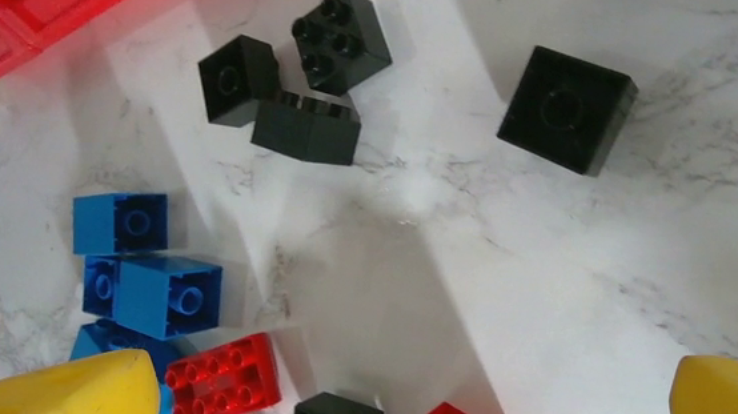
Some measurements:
With a dark bar growing down from the image's top, would the blue brick @ [123, 221] stay uncovered longer than the red lego @ [227, 381]? Format: JSON
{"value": "no"}
If you faced the camera, which of your ears, right or left, would be farther from the red lego @ [227, 381]? Format: JSON
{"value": "left"}
Which side of the red lego @ [227, 381] do I nudge, right or left, so it ends up farther from the middle of the image? Format: JSON
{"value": "right"}
